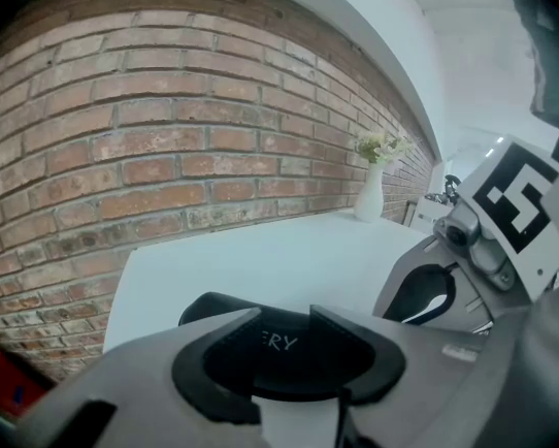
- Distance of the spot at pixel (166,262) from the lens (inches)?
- approximately 9.5 inches
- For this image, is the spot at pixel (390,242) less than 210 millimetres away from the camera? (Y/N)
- N
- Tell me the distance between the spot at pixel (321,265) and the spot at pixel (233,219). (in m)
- approximately 0.243 metres
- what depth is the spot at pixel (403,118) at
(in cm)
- approximately 77.0 centimetres
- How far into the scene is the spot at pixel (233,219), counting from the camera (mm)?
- approximately 390 millimetres
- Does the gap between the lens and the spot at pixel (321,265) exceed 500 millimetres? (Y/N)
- N
